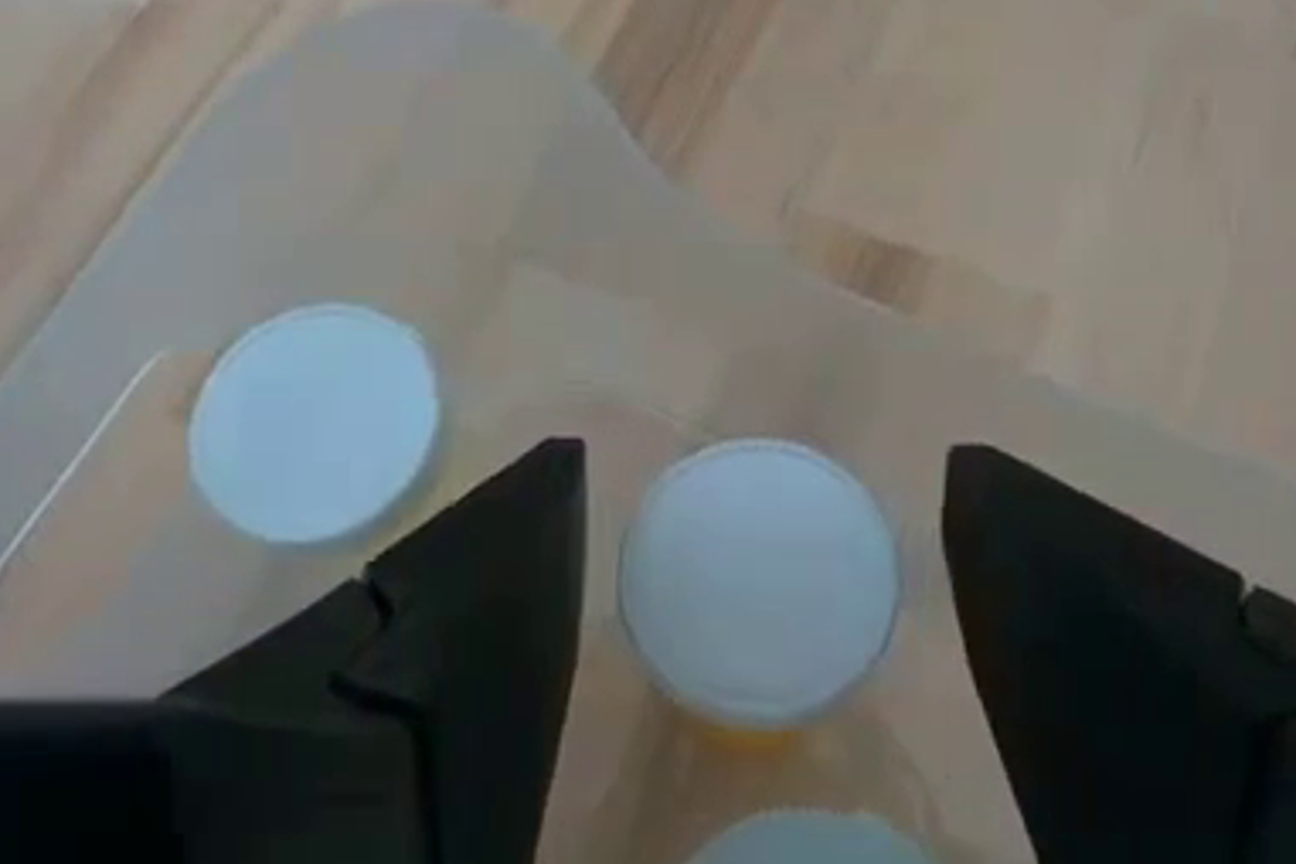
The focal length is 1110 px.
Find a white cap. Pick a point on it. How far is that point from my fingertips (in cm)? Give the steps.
Where the fingertips would meet: at (783, 509), depth ≈ 11.0 cm
White cap: at (760, 562), depth ≈ 9.2 cm
Forward = object depth - fingertip depth = 9.2 - 11.0 = -1.8 cm
Right of the fingertips ≈ -0.4 cm
Down from the fingertips ≈ 0.1 cm
Distance = sqrt(forward^2 + right^2 + down^2) = sqrt((-1.8)^2 + (-0.4)^2 + 0.1^2) = 1.8 cm
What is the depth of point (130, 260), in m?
0.18
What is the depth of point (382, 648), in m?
0.07
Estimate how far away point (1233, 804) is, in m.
0.06
